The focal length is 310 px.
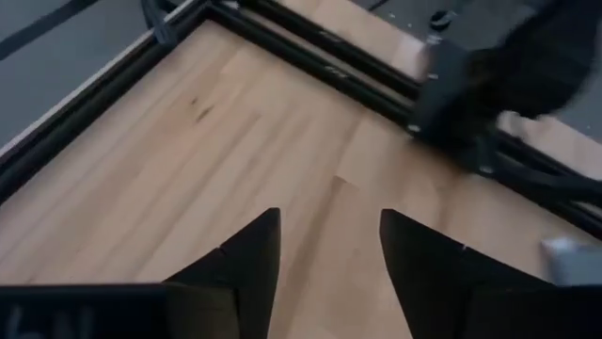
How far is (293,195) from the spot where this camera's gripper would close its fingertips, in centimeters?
23.5

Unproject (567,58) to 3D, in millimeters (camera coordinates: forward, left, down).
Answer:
(277, -243, -104)

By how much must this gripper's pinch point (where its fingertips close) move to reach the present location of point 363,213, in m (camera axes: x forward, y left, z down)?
(0.245, -0.060, 0.028)

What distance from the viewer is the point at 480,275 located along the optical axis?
0.200 ft

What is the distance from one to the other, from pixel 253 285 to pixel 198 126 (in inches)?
12.29

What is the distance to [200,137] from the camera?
346 mm

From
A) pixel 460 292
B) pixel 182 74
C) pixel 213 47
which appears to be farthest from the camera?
pixel 213 47

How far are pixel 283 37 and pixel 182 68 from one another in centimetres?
14.6

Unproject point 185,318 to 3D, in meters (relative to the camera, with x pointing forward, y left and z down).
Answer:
(0.039, 0.015, 0.019)

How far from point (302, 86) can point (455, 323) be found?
386 millimetres

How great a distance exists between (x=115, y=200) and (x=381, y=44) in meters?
0.429

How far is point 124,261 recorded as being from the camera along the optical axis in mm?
273

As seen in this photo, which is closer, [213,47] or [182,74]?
[182,74]

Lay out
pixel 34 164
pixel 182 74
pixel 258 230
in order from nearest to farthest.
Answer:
1. pixel 258 230
2. pixel 34 164
3. pixel 182 74

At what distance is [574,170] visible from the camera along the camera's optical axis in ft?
1.422

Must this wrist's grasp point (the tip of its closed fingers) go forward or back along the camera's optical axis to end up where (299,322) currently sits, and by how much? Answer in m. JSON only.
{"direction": "forward", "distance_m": 0.178}

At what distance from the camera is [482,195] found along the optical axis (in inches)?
16.15

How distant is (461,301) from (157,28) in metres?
0.417

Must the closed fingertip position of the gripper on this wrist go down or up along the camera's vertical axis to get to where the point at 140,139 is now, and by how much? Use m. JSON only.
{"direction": "up", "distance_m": 0.054}

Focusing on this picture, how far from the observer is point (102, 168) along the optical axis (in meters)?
0.304

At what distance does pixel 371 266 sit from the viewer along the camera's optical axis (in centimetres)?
32.8

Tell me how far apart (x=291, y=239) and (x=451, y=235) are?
0.654 ft

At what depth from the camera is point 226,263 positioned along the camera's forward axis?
66 mm

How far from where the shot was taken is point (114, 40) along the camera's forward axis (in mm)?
1460

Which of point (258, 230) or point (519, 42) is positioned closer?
point (258, 230)

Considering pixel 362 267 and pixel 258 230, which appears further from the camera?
pixel 362 267

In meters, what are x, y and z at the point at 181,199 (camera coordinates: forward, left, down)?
(0.310, 0.125, 0.027)
